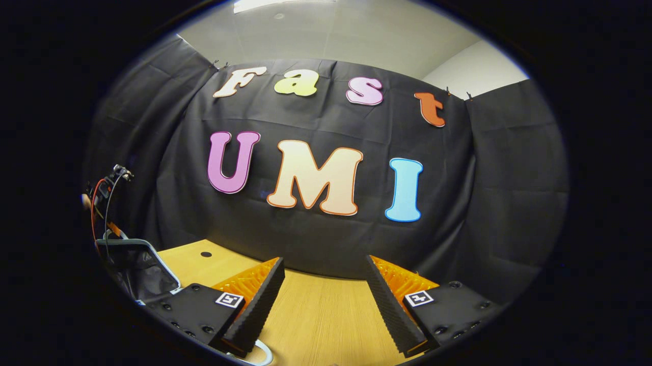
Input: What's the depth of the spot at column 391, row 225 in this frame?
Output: 64.9 centimetres
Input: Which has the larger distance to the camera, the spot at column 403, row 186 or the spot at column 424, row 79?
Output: The spot at column 424, row 79
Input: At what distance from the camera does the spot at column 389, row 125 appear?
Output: 70.8 centimetres
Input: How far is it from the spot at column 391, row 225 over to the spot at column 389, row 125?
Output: 54.3 centimetres
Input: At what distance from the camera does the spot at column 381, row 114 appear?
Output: 71.3 centimetres
